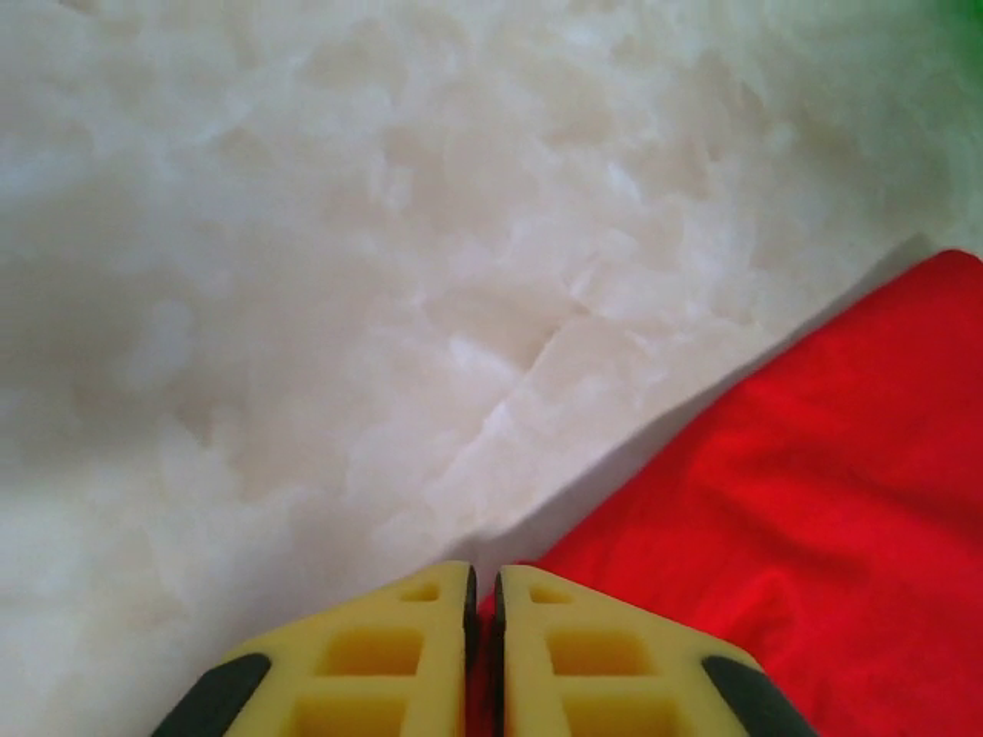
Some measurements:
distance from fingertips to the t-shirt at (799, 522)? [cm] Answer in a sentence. The Euclidean distance from the gripper fingertips to the t-shirt at (799, 522) is 15.5 cm.
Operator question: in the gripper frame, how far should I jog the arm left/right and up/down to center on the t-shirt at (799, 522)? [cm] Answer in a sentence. To line the gripper up with the t-shirt at (799, 522) in its own frame, it should move 10.7 cm right and 6.3 cm down.
